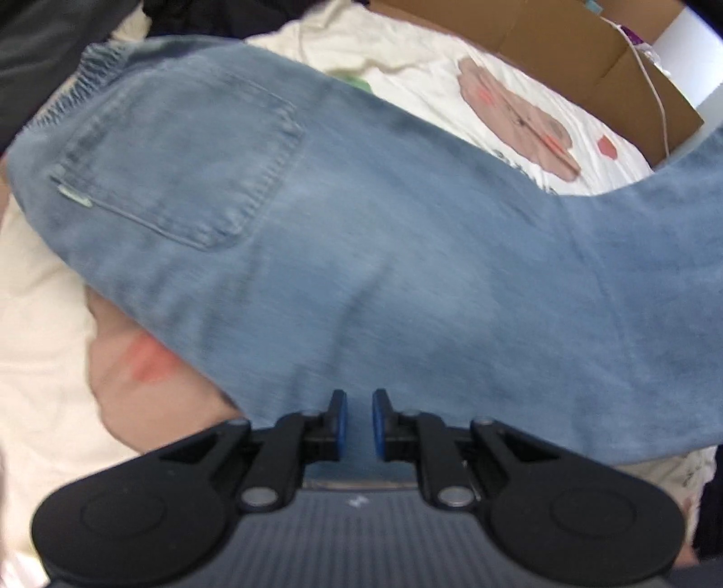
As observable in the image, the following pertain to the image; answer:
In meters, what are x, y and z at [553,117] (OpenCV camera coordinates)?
(0.300, -0.309, 0.394)

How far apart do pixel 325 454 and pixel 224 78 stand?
0.267 m

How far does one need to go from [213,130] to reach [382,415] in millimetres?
217

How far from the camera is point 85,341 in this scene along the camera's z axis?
0.170 meters

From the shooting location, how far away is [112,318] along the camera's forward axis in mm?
179

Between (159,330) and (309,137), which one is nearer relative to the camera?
(159,330)

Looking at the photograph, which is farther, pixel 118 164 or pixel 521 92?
pixel 521 92

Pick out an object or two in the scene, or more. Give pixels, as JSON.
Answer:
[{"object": "white cable", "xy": [654, 91]}, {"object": "bear-print bed sheet", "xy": [45, 317]}]

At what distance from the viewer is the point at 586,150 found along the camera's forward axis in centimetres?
39.7

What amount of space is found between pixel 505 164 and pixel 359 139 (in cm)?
15.0

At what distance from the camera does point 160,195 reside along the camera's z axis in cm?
17.8

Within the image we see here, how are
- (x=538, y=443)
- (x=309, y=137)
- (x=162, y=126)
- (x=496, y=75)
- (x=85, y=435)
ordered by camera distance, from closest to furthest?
1. (x=538, y=443)
2. (x=85, y=435)
3. (x=162, y=126)
4. (x=309, y=137)
5. (x=496, y=75)

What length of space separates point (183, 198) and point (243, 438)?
0.555ft

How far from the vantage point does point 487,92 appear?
1.161 ft

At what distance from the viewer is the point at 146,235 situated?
0.563 feet

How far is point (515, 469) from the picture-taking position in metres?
0.065

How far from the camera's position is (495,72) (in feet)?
1.265

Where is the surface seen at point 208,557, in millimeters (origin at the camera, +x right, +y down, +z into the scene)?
(-25, 40, 41)
